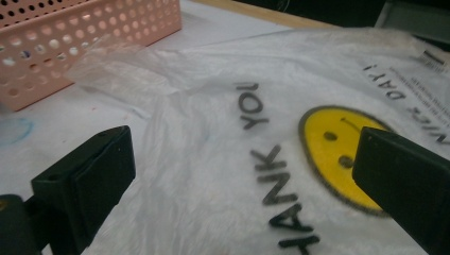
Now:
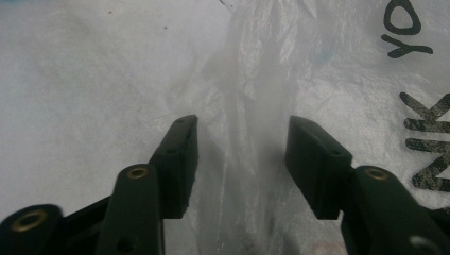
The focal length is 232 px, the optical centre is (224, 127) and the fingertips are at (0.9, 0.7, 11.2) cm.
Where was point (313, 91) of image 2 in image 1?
[200, 162]
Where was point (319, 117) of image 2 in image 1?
[205, 177]
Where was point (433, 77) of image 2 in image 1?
[269, 136]
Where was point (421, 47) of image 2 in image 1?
[262, 119]
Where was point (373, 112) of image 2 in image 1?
[236, 166]
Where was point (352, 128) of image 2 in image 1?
[225, 179]
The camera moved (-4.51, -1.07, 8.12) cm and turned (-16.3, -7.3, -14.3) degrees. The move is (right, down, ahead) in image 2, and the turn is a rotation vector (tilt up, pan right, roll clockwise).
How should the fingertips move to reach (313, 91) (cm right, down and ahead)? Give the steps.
In image 1: (200, 162)
Lens distortion: small
Without the rotation = (200, 162) rotated by (16.3, 7.3, 14.3) degrees = (230, 93)
Disparity in x = 230 - 313 = -83 px
Pixels from centre = 230 - 224 = 6 px
Depth = (focal length × move right - pixels from centre × move ahead) / disparity = (232 × (-4.51) - 6 × 8.12) / (-83) = (-1046.32 - 48.72) / (-83) = -1095.04 / (-83) = 13.2 cm
Right of the camera = (x - centre x) × depth / focal length = (313 - 224) × 13.2 / 232 = 5.1 cm
Down from the camera = (y - centre y) × depth / focal length = (91 - 127) × 13.2 / 232 = -2.0 cm
Offset = (right, down, depth) - fingertips = (5.1, -2.0, 13.2) - (0.9, 0.7, 11.2) = (4.2, -2.7, 2.0) cm
Would closing now pinch that exact spot? no
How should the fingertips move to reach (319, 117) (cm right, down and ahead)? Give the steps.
In image 1: (205, 177)
Lens distortion: small
Without the rotation = (205, 177) rotated by (16.3, 7.3, 14.3) degrees = (231, 108)
Disparity in x = 231 - 319 = -88 px
Pixels from centre = 231 - 224 = 7 px
Depth = (focal length × move right - pixels from centre × move ahead) / disparity = (232 × (-4.51) - 7 × 8.12) / (-88) = (-1046.32 - 56.84) / (-88) = -1103.16 / (-88) = 12.5 cm
Right of the camera = (x - centre x) × depth / focal length = (319 - 224) × 12.5 / 232 = 5.1 cm
Down from the camera = (y - centre y) × depth / focal length = (117 - 127) × 12.5 / 232 = -0.5 cm
Offset = (right, down, depth) - fingertips = (5.1, -0.5, 12.5) - (0.9, 0.7, 11.2) = (4.2, -1.2, 1.3) cm
Would closing now pinch that exact spot? no
